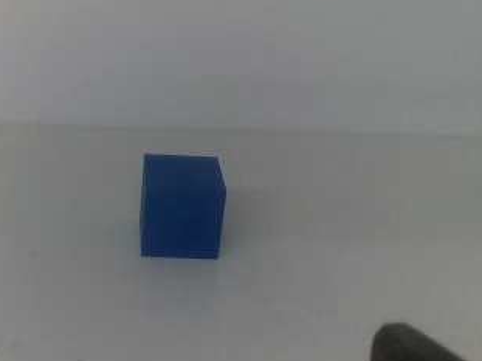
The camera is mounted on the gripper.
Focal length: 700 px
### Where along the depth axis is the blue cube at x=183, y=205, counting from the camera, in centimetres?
Looks like 44 cm.

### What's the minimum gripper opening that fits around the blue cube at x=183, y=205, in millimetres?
The blue cube at x=183, y=205: about 52 mm.

